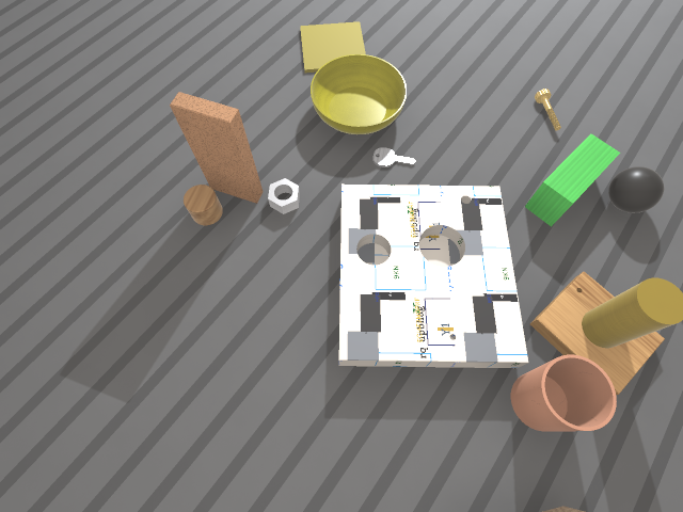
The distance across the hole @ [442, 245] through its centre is 4 centimeters.
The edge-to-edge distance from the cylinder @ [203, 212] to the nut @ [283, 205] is 4 centimeters.
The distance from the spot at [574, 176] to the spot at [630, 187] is 5 centimeters.
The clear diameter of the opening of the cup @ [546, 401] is 4 centimeters.
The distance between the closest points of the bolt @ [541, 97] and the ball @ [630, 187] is 7 centimeters.
